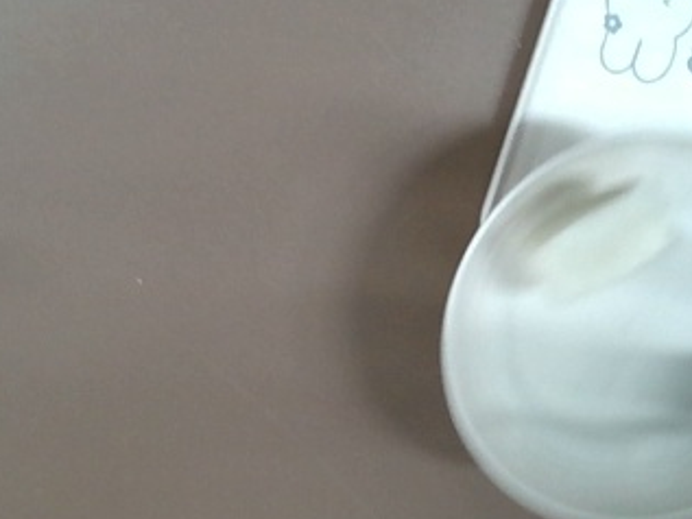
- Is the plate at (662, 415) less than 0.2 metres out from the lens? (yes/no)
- no
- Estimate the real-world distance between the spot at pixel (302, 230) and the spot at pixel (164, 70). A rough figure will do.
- ~0.11 metres
